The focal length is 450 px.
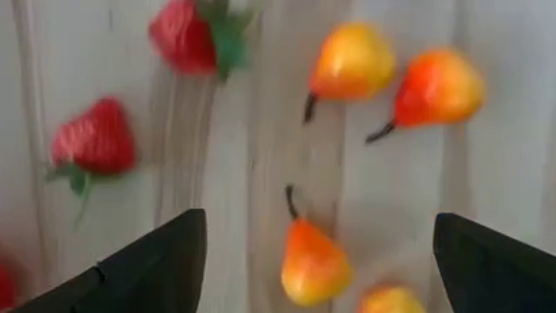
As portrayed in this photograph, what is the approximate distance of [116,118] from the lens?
0.19 m

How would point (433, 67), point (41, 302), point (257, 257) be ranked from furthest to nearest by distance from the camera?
point (257, 257) > point (433, 67) > point (41, 302)

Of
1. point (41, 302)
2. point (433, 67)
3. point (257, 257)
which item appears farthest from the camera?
point (257, 257)

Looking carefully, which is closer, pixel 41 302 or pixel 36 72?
pixel 41 302

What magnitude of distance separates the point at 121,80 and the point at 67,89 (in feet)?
0.08

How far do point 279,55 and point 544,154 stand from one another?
12.5 cm

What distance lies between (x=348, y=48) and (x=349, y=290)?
4.46 inches

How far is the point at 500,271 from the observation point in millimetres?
79

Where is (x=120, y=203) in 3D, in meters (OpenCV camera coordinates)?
(-0.073, 0.022, 0.205)

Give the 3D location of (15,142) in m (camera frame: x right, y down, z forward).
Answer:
(-0.119, -0.007, 0.201)

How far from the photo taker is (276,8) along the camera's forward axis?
7.33 inches

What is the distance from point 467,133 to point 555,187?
4.8 centimetres

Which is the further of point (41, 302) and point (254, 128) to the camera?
point (254, 128)

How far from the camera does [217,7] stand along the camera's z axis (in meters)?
0.17

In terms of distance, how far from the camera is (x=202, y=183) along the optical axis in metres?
0.20

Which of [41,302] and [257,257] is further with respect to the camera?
[257,257]

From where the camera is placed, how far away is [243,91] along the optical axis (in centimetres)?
19.4

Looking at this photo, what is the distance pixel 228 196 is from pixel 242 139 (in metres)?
0.03

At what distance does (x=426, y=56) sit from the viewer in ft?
0.58

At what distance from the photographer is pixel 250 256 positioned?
0.21 meters

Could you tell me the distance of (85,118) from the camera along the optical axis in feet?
0.58

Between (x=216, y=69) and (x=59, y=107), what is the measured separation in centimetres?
7.7

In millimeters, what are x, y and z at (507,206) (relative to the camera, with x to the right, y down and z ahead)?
(104, 23, 201)
